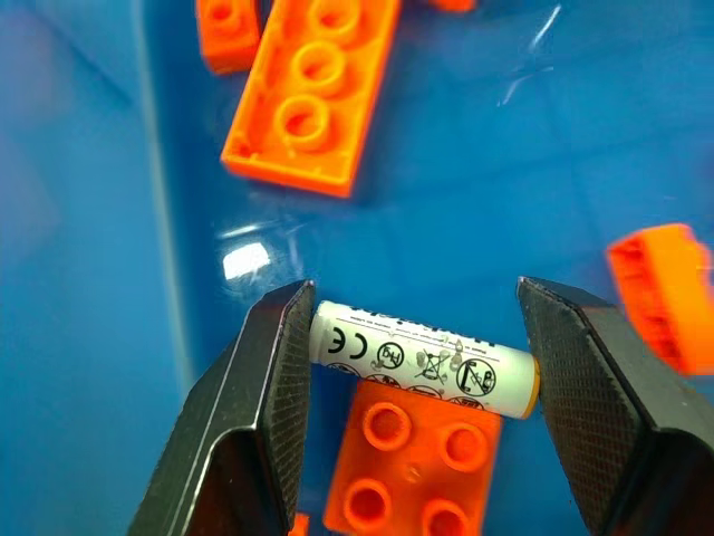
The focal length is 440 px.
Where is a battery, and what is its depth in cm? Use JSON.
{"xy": [417, 357], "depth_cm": 9.7}
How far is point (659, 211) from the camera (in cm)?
11.4
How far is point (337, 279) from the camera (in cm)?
11.1
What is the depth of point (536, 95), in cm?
12.2
